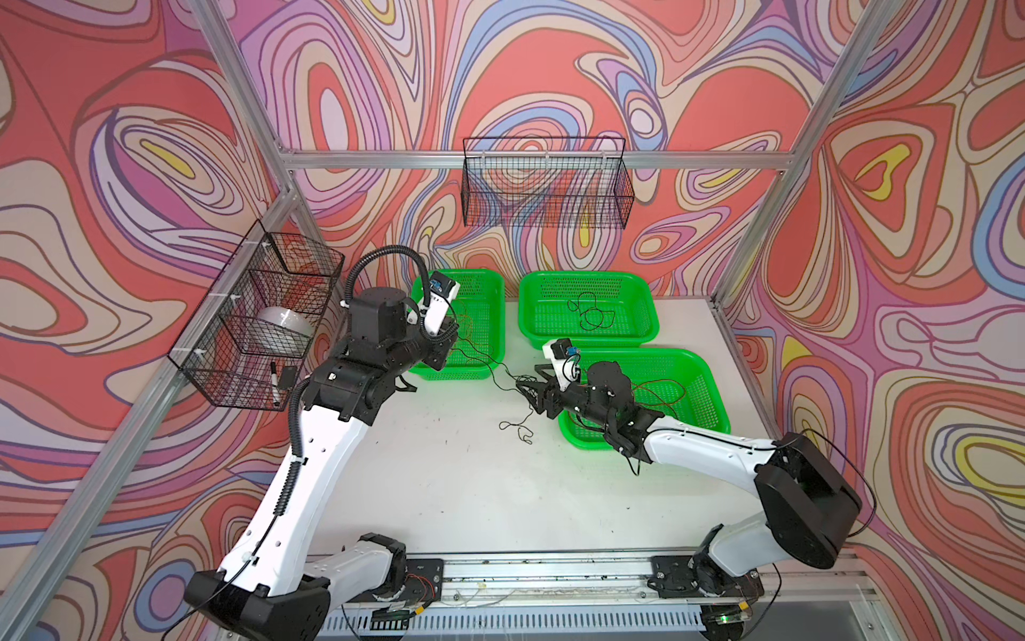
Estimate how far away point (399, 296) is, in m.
0.505
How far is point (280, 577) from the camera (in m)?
0.371
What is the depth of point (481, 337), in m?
1.134
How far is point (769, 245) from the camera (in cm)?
105.9
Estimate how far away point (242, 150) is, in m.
0.815
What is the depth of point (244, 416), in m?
0.809
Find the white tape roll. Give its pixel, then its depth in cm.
(277, 326), 70.6 cm
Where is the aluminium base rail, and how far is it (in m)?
(616, 597), 0.731 m
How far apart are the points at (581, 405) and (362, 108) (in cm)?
78.8
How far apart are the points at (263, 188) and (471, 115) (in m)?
0.497
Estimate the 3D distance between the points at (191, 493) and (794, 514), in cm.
89.8
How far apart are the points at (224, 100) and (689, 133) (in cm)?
99.2
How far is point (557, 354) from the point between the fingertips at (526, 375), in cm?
12.2
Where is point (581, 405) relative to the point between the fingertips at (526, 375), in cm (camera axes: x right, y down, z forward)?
9.8, 4.5, -9.7
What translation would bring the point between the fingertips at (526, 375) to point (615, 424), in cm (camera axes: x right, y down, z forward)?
14.4, 6.6, -15.9
